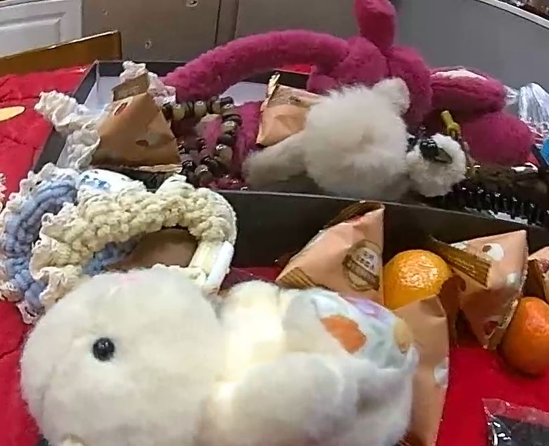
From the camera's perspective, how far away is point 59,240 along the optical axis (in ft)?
0.388

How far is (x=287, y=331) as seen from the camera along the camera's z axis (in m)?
0.090

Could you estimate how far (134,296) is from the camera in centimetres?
9.3

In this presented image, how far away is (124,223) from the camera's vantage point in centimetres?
12.5

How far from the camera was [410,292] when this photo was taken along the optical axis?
0.517 ft

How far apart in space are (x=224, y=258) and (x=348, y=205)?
0.067 m

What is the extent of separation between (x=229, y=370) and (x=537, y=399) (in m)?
0.163

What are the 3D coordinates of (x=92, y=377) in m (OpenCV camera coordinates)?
(-0.040, 0.033, 0.081)

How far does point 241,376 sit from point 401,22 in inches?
55.21

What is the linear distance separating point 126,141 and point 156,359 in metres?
0.136

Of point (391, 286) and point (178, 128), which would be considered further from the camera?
point (178, 128)

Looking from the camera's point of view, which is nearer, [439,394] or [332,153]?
[439,394]

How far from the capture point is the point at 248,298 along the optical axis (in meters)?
0.101

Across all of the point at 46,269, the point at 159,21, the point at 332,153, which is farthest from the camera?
the point at 159,21

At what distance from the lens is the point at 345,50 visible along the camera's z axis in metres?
0.263

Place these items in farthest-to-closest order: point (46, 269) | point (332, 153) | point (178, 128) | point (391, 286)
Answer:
point (178, 128) > point (332, 153) > point (391, 286) > point (46, 269)

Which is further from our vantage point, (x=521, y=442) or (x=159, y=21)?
(x=159, y=21)

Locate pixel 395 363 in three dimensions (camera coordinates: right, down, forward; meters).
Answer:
(0.028, 0.030, 0.087)

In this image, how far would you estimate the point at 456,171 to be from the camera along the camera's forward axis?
19.2 centimetres

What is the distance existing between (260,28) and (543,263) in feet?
3.818

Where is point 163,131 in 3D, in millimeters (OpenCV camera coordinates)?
(-54, -48, 204)

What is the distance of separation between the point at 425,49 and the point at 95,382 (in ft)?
4.278

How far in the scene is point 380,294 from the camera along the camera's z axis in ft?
0.512
